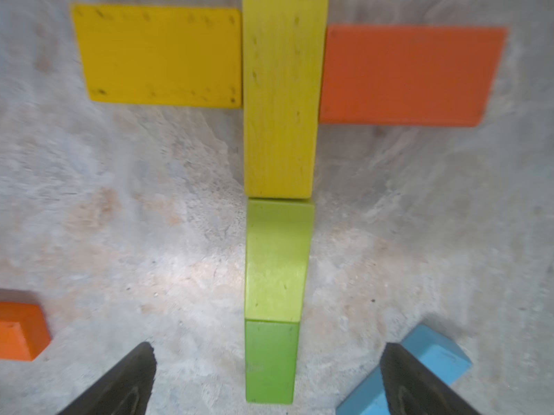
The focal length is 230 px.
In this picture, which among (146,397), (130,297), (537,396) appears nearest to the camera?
(146,397)

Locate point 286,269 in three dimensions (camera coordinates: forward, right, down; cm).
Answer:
(11.1, 0.4, 2.8)

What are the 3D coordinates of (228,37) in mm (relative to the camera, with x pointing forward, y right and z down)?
(86, -18, -57)

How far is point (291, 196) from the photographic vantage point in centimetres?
10.1

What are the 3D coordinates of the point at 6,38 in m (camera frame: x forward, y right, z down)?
(0.097, -0.114, -0.066)

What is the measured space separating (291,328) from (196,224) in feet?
0.237

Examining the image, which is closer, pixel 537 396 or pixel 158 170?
pixel 158 170

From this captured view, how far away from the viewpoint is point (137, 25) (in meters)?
0.084

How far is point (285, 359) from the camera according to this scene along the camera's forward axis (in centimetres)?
12.9

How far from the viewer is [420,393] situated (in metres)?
0.069

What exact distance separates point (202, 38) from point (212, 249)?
0.290 ft

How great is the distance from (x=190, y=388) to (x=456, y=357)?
0.168 meters

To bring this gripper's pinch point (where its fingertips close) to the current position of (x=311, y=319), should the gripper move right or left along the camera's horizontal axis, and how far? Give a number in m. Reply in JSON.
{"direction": "right", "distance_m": 0.024}

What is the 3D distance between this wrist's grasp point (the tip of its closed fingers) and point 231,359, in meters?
0.073

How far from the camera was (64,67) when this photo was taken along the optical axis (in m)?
0.100

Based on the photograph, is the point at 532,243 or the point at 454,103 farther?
the point at 532,243

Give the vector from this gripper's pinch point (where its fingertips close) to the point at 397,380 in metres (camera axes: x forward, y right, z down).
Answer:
(-0.011, 0.046, 0.002)

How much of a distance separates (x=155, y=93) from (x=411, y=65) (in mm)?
95

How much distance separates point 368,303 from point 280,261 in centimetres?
6.4

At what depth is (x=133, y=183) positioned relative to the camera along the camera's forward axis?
0.114 metres

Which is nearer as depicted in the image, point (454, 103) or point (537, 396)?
point (454, 103)

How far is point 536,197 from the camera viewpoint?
0.383 ft

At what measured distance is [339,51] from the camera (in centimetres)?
8.7

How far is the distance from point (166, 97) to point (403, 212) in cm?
11.8

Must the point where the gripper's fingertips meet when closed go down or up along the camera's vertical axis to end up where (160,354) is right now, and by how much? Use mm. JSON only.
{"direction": "down", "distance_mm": 36}

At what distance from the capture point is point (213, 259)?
0.416 ft

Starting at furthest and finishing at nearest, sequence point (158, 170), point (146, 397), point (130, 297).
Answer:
point (130, 297)
point (158, 170)
point (146, 397)
